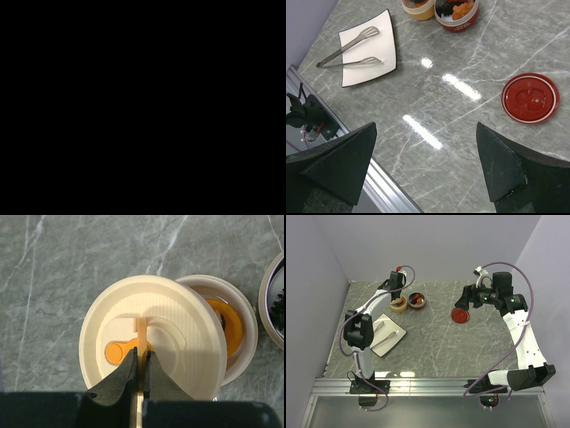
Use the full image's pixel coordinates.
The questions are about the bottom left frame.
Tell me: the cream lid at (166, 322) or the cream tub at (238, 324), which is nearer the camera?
the cream lid

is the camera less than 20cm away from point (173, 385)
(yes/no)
yes

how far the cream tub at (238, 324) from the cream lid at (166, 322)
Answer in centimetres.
9cm

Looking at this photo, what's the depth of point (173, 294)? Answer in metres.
0.16m

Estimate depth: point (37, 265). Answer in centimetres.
37cm

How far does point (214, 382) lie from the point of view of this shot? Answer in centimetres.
15cm

